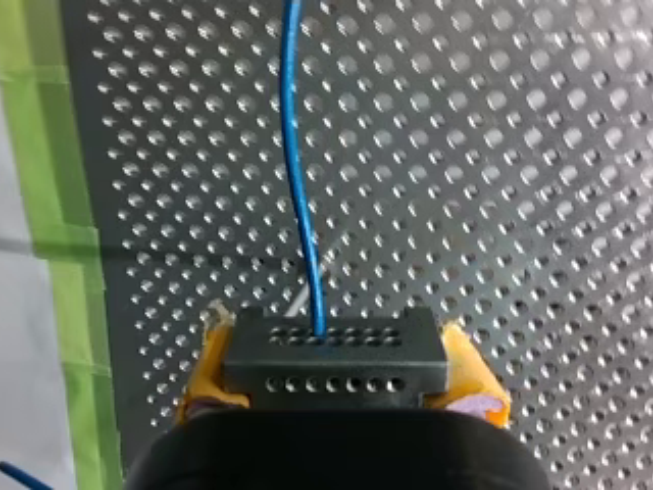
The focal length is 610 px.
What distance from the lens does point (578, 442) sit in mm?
381

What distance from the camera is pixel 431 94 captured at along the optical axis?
13.17 inches

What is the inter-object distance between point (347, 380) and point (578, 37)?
26.8 centimetres

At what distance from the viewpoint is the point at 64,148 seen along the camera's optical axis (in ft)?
1.300

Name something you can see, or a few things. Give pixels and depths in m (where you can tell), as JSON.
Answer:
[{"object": "blue cable", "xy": [298, 184]}, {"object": "black connector", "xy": [335, 354], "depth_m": 0.109}]

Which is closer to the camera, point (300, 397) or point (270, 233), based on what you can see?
point (300, 397)

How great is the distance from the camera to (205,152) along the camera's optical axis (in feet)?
1.237

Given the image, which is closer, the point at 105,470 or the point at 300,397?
the point at 300,397

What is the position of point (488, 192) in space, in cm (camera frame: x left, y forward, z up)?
(-9.0, 34.4, 2.9)

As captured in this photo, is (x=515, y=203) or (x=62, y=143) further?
(x=62, y=143)

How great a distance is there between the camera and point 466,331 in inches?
14.69

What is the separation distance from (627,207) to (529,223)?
50 mm

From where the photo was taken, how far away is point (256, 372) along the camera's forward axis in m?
0.107

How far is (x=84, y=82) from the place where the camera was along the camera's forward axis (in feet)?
1.242

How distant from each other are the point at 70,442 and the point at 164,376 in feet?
0.371

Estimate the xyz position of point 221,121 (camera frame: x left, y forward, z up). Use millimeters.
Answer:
(62, 366, 73)

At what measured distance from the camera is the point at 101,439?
1.543ft

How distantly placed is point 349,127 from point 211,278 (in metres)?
0.136
